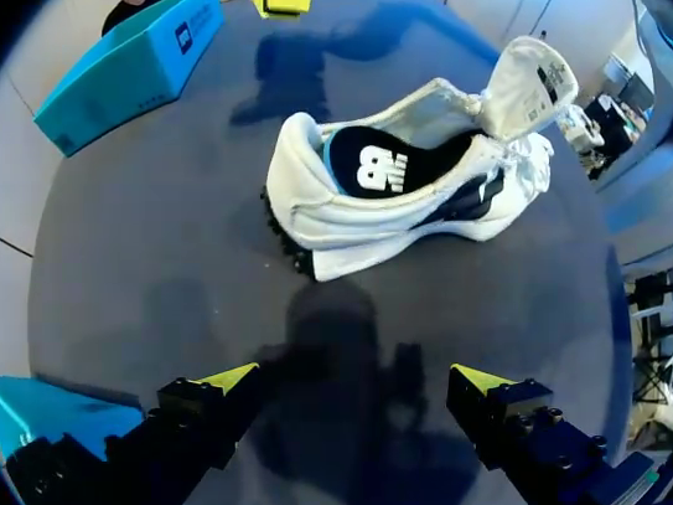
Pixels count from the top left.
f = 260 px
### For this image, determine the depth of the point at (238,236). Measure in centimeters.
22.4 cm.

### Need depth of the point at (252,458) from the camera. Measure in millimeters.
161 mm.

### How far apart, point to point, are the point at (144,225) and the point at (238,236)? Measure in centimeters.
12.3 cm.

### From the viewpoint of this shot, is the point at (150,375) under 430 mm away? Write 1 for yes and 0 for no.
1

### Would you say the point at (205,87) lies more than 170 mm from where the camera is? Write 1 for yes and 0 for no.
1

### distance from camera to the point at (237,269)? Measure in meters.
0.214 m.

